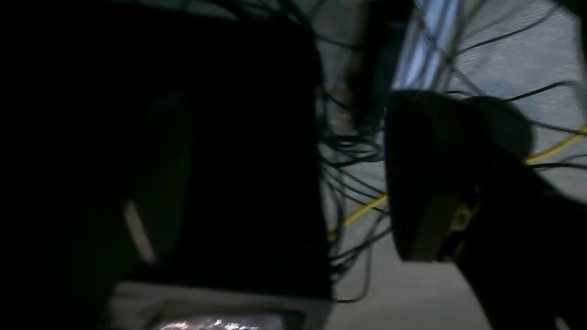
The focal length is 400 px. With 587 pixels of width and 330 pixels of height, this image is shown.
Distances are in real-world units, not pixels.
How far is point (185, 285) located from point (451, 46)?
0.552 m

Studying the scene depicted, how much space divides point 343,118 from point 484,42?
10.73 inches

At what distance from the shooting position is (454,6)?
57.4 cm

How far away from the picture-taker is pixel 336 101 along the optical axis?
26.91 inches

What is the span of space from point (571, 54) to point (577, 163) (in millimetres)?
222

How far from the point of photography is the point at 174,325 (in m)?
0.264

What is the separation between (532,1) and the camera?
0.630m

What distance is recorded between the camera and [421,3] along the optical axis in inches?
22.44

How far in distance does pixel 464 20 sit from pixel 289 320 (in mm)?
592

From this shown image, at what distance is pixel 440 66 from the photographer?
0.635m

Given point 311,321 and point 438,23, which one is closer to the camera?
point 311,321

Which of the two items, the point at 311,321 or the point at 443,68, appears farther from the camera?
the point at 443,68

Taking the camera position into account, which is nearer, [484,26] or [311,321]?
[311,321]

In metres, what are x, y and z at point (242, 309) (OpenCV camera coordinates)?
(-0.031, 0.087, 0.250)

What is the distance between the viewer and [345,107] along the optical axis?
0.689m

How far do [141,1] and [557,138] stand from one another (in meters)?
0.779

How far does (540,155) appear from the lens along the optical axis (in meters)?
0.771

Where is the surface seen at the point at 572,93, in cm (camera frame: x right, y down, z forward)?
(51.1, -13.0, 71.6)

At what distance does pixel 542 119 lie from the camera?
743mm

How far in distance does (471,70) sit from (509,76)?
71 mm

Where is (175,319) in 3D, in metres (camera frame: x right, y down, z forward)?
(-0.074, 0.097, 0.260)
